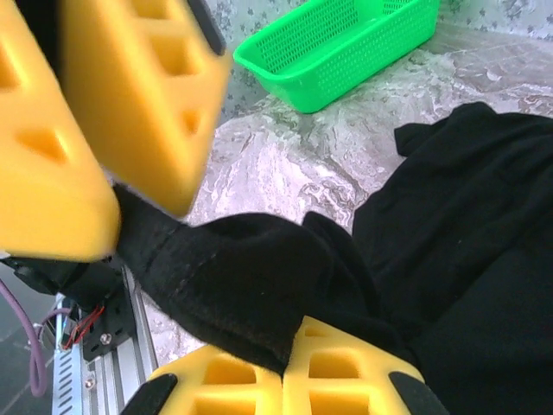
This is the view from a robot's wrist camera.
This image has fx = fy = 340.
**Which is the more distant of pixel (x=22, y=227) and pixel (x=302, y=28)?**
pixel (x=302, y=28)

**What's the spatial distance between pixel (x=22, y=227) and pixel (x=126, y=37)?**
3.8 centimeters

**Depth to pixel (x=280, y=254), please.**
6.4 centimeters

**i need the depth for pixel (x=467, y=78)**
51.4 centimeters

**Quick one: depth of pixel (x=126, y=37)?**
6.2 centimeters

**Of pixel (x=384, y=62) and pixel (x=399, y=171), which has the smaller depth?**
pixel (x=399, y=171)

